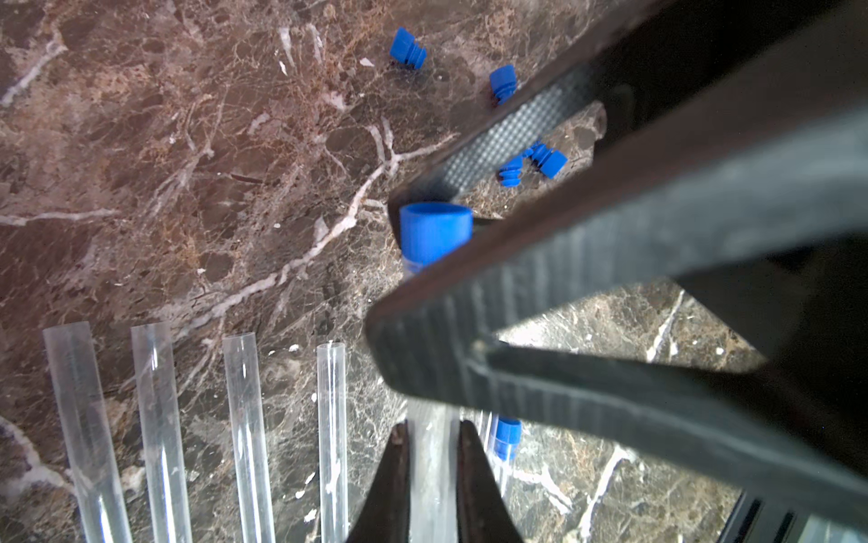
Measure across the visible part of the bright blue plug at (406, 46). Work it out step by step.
Actual span: about 2.1 cm
Edge pixels: (393, 40), (425, 57)
Span in the image = sqrt((425 - 393)^2 + (57 - 40)^2) = 36 px
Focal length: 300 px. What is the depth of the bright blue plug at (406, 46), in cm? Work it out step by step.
Distance from the camera = focal length * actual span / span in the image = 300 * 2.1 / 36 = 17.5 cm
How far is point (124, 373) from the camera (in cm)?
16.0
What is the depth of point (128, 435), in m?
0.159
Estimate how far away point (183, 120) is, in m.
0.171
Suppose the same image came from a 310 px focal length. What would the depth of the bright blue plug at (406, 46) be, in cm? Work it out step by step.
Distance from the camera = focal length * actual span / span in the image = 310 * 2.1 / 36 = 18.1 cm
